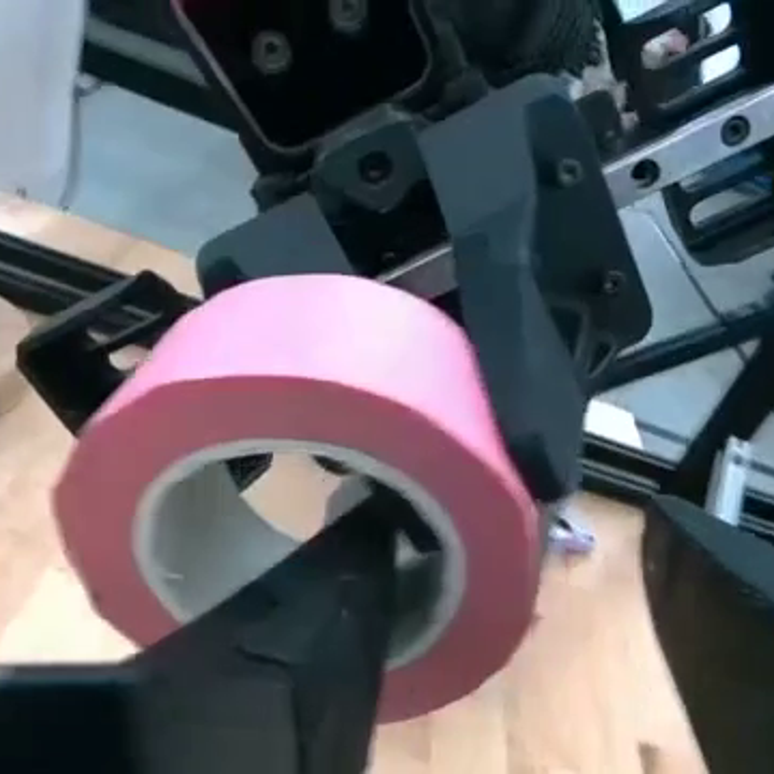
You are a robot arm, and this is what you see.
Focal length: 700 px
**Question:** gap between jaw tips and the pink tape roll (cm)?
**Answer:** 4.8 cm.

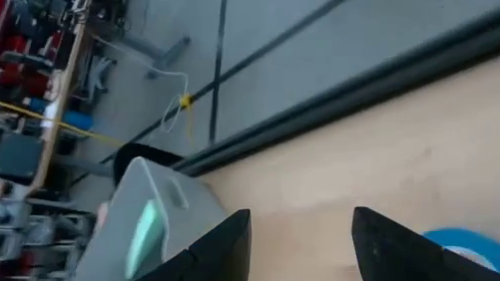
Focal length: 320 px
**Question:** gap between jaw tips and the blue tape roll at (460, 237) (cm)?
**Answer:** 10.4 cm.

